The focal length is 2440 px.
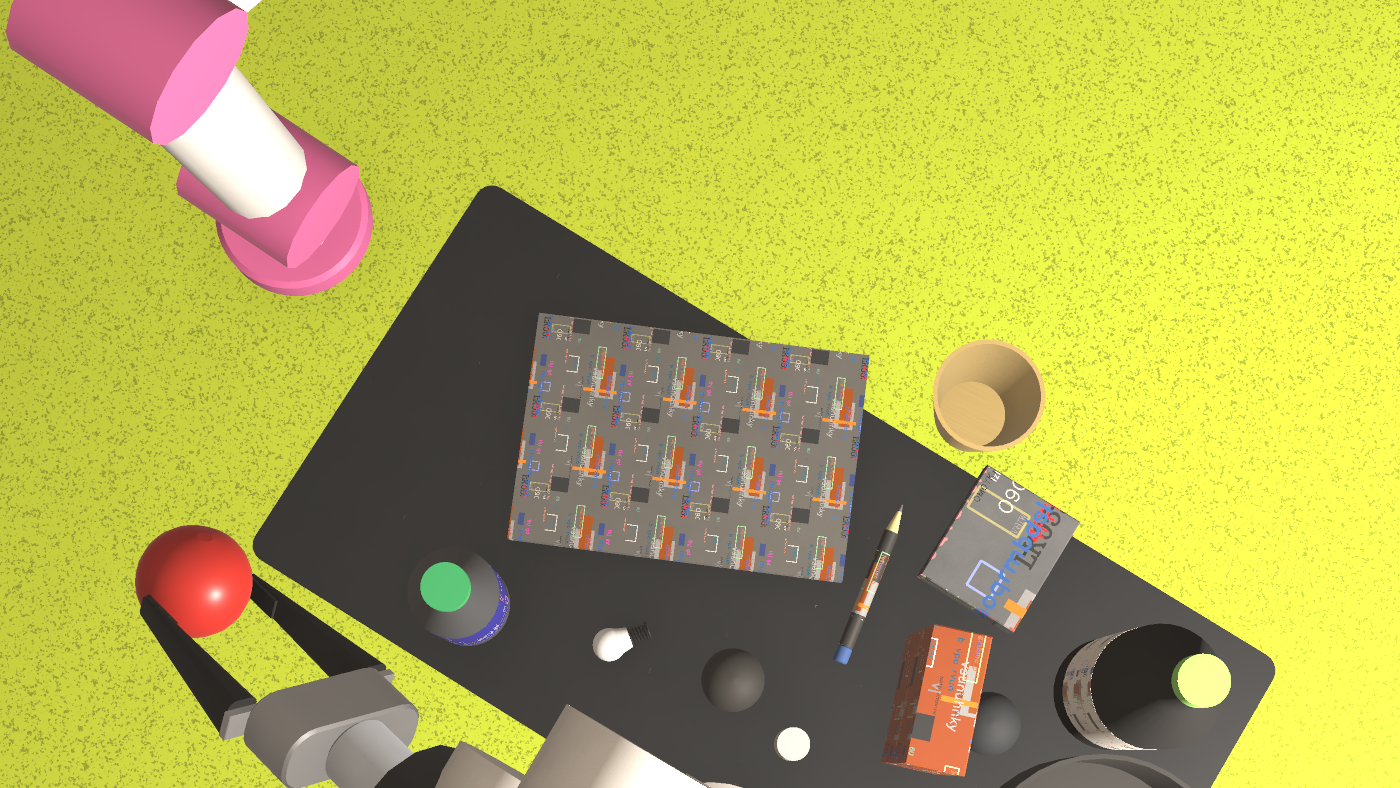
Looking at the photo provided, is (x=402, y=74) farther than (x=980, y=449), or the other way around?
(x=402, y=74)

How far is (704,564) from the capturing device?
1.671 m

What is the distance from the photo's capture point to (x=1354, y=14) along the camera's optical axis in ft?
5.702

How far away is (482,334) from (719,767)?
1.116 feet

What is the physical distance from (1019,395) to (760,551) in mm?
205

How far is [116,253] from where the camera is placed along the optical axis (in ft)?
5.584

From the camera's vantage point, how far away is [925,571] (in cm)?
164.7

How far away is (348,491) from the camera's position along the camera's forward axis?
1.677m

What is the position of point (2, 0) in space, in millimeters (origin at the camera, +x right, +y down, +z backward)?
(-495, -279, -1728)

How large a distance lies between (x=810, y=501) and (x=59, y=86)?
1.983ft

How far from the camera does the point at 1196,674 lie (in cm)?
136.5

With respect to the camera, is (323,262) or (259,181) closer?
(259,181)

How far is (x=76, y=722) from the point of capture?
1.654 metres

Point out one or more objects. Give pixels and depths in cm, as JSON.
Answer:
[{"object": "bottle", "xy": [1141, 689], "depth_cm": 143.9}, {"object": "box", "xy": [998, 549], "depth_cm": 165.0}]

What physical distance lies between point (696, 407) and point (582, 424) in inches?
3.11

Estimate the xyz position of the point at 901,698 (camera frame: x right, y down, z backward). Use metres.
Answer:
(0.133, 0.200, -1.603)

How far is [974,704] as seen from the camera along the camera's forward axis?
1491 mm

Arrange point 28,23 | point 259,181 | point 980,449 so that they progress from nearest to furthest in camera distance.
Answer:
point 28,23, point 259,181, point 980,449
